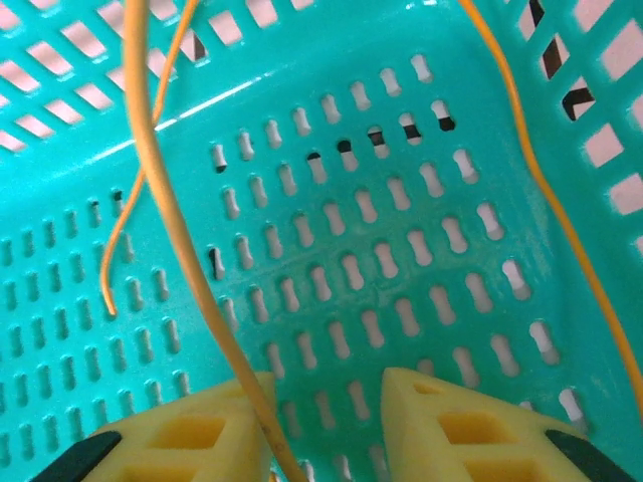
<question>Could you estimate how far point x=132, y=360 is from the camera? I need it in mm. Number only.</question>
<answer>135</answer>
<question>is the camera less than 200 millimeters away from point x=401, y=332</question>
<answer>Yes.</answer>
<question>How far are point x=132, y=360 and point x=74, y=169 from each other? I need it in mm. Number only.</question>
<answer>79</answer>
